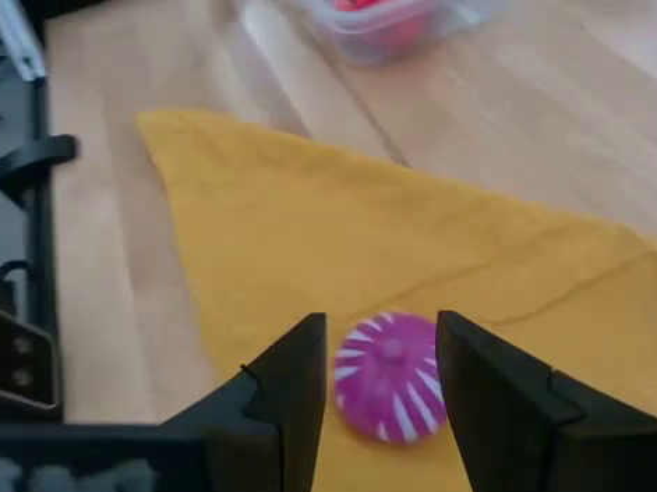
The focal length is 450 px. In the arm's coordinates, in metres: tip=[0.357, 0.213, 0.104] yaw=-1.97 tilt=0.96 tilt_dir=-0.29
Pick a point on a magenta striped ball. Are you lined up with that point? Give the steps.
Magenta striped ball: pixel (388, 397)
Where the gripper would land if lowered vertically: (393, 414)
Error right in the image: about -0.002 m
Error up in the image: about 0.006 m
Image right, in the arm's axes = (cos(yaw), sin(yaw)) = (cos(-1.97), sin(-1.97)) = (-0.389, -0.921)
Image up, in the arm's axes = (-sin(yaw), cos(yaw)) = (0.921, -0.389)
Move = error right * image right + error up * image up = -0.002 * (-0.389, -0.921) + 0.006 * (0.921, -0.389) = (0.006, 0.000) m
New position = tip + move = (0.357, 0.213) + (0.006, 0.000) = (0.363, 0.213) m
Length of the move = sqrt(0.006^2 + 0.000^2) = 0.006 m
Lined up (within 0.02 m)? 0.006 < 0.02, so yes
